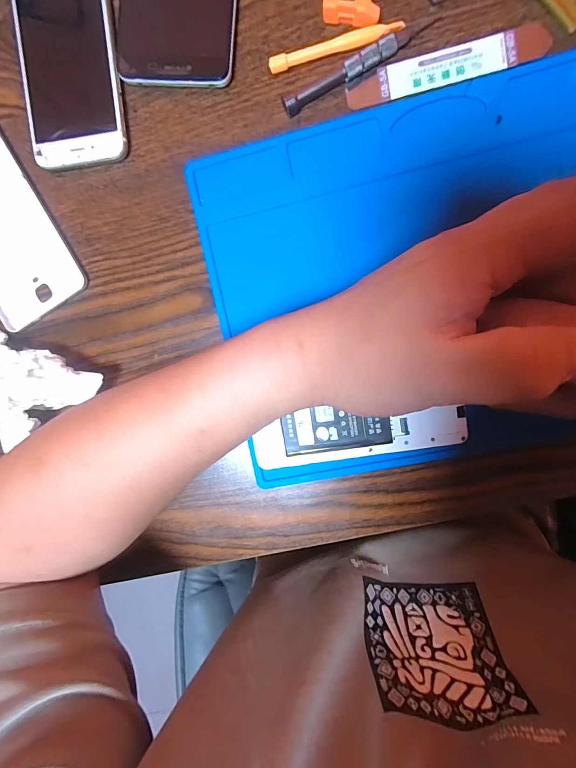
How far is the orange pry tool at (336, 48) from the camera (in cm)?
22.7
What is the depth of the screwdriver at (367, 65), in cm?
22.6
